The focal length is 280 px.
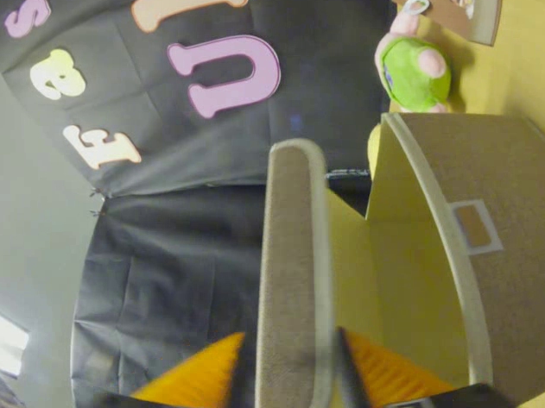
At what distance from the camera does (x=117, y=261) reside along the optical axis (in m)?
1.116

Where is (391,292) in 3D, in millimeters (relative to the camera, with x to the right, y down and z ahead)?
(141, 120, 299)

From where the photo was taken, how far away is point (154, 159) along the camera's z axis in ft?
3.640

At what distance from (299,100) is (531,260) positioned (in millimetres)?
804

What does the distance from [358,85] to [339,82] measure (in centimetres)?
5.6

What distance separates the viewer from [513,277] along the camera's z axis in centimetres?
10.3

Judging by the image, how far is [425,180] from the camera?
0.156 metres

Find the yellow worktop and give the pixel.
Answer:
(529, 68)

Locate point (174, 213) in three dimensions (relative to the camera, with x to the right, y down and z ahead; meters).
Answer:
(-0.434, 0.042, 1.195)

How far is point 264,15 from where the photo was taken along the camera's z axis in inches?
22.31

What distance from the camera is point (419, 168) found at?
0.164m

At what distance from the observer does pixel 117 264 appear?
1.105 meters

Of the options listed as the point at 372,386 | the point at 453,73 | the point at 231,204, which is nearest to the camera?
the point at 372,386

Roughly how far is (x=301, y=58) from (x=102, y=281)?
4.119 feet

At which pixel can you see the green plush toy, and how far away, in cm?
(415, 70), 30.5 cm

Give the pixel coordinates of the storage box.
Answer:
(511, 249)

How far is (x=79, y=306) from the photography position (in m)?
1.018

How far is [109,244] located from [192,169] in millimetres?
592

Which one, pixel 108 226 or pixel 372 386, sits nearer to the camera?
pixel 372 386

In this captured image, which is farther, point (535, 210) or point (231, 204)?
point (231, 204)
